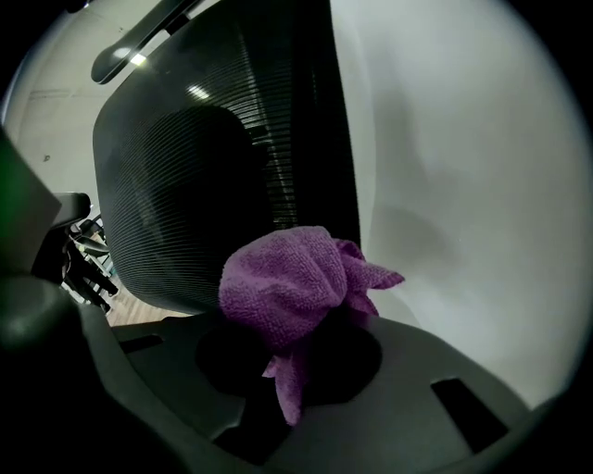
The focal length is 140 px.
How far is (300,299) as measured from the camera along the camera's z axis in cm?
7.3

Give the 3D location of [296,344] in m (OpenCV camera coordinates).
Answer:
(0.001, 0.066, 0.070)

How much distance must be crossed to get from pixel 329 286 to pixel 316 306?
14 mm

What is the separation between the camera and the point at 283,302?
73 mm

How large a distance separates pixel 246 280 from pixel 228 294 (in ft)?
0.043

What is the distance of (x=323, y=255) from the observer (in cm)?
8.6

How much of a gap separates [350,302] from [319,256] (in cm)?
4.0

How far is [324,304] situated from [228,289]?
56 mm

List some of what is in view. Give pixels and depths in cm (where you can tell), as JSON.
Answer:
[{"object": "bunched purple cloth", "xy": [287, 287], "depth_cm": 7.6}, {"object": "white wall", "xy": [463, 167]}]

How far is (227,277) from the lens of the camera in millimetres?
78

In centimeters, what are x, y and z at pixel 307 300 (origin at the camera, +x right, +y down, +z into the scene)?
(0.7, 3.7, 7.3)

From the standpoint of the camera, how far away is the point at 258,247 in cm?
8.9

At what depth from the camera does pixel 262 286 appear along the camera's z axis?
7.5 centimetres

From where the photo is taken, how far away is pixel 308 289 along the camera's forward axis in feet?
0.250

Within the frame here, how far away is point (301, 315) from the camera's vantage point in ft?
0.238
